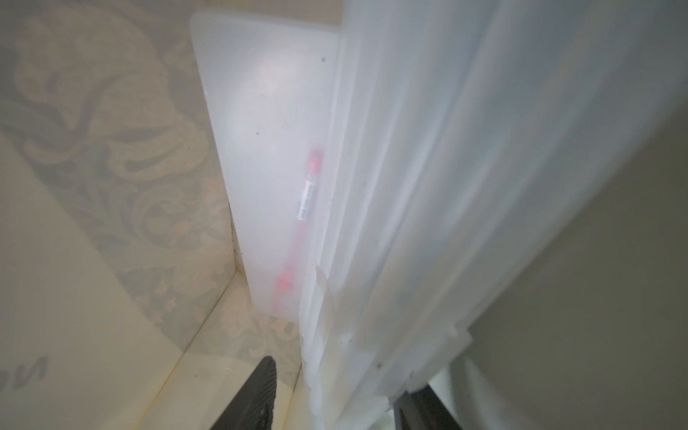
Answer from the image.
The point at (94, 408) has a depth from the camera of 5.6 inches.
From the viewpoint of this photo, the point at (186, 292) is 7.3 inches away.
The additional distance from the camera to the point at (146, 379), beyond the point at (401, 380), is 3.5 inches.
The camera is separated from the point at (246, 368) by 7.5 inches.
Of the point at (174, 379) and the point at (397, 406), the more distant from the viewpoint is the point at (174, 379).
